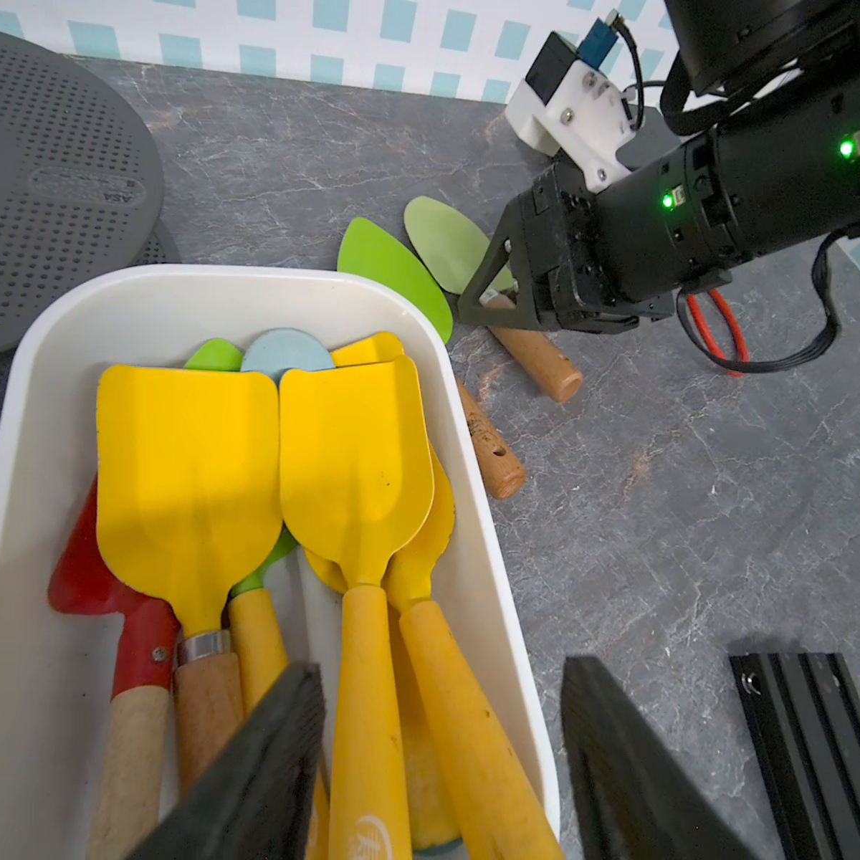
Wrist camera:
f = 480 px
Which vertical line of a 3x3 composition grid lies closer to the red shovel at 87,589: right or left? left
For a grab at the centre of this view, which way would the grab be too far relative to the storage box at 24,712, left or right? right
